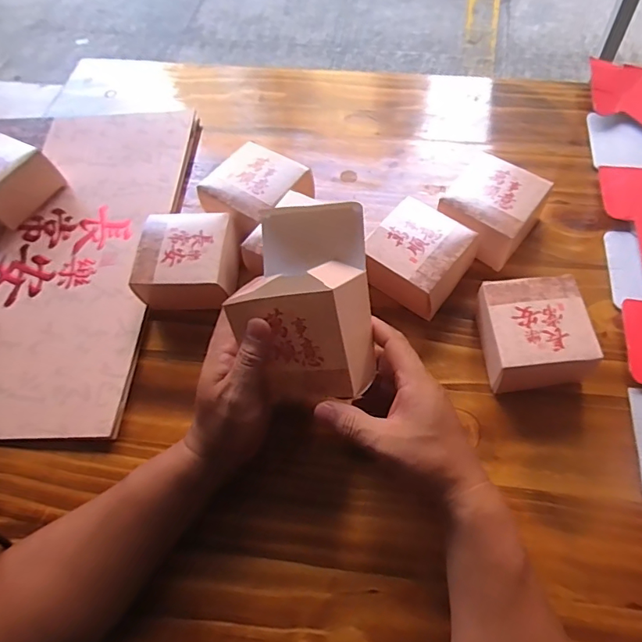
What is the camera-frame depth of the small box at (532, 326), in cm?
42.5
